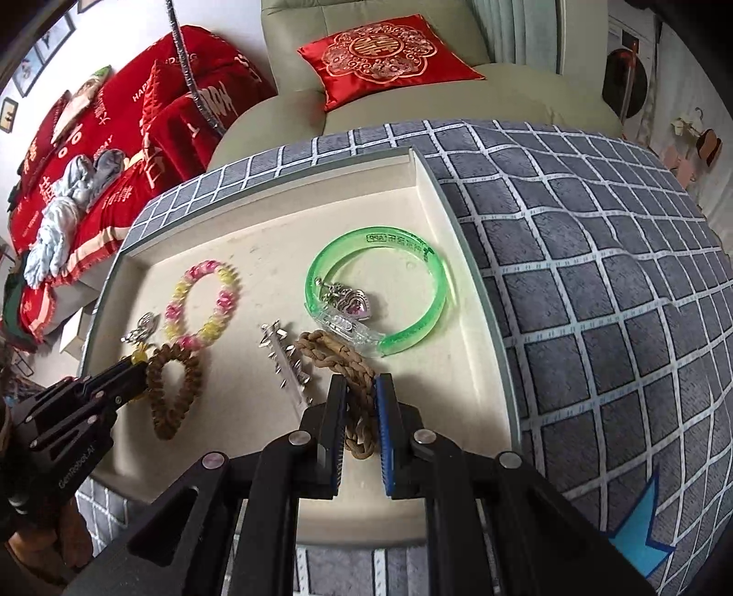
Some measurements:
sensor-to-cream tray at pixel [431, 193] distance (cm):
15.2
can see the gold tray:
No
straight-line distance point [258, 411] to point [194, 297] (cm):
10.6
